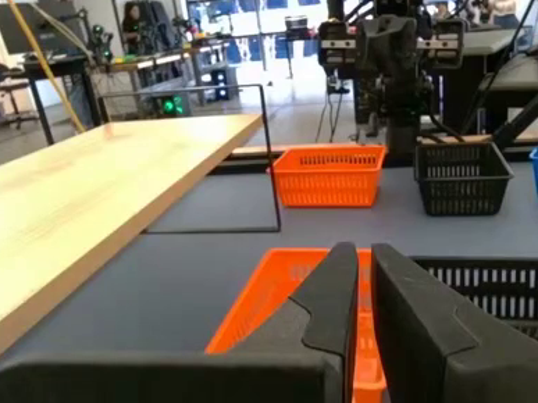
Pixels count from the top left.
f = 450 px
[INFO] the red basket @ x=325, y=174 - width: 5.6 in
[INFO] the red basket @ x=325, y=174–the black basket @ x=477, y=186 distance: 7.6 in
